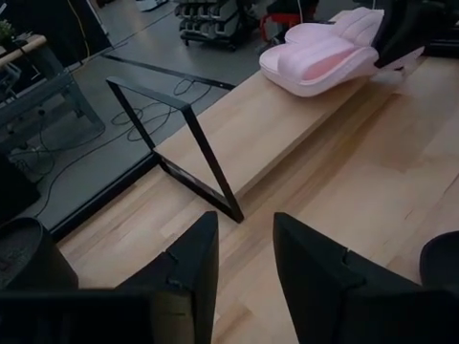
1. Drag the black pot at (47,273) horizontally toward the nearest side edge of the frame. Which of its sides is at the front, right or left?
left
2. Moving sideways, through which edge could the pink slide at (325,56) leave the frame after the shorter trip: right or left?
right
